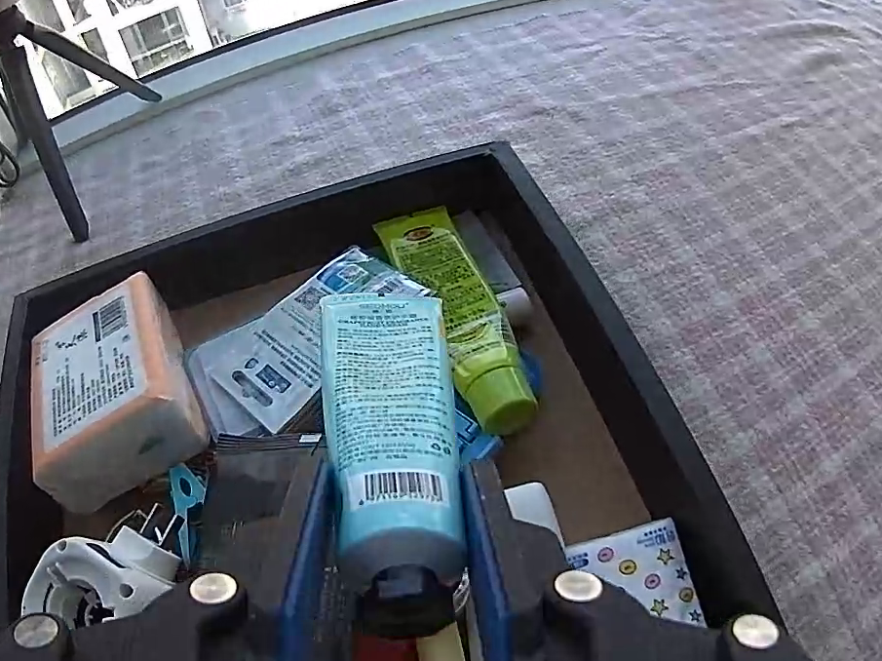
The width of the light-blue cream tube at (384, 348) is 0.9 inches.
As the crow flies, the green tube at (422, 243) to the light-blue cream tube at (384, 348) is 8.0 inches.
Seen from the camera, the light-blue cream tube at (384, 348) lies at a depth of 5.3 inches.
